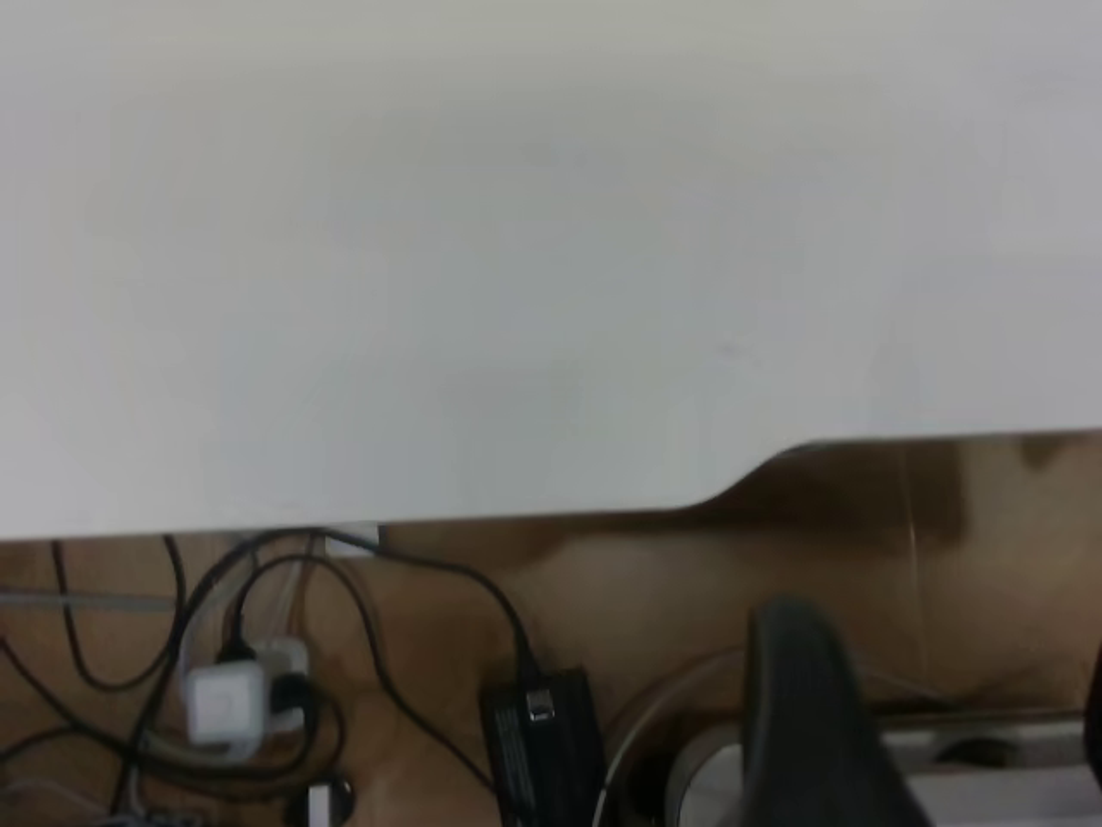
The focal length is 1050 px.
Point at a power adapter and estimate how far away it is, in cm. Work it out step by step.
Position in the image: (541, 731)
Edges: (492, 765), (601, 742)
Span in pixels = sqrt((601 - 492)^2 + (765 - 742)^2) = 111 px
Physical span: about 11.7 cm
Depth = focal length * physical span / span in pixels = 1050 * 11.7 / 111 = 110.7 cm
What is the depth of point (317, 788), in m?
1.15
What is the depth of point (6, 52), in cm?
44.6
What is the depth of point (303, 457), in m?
0.43
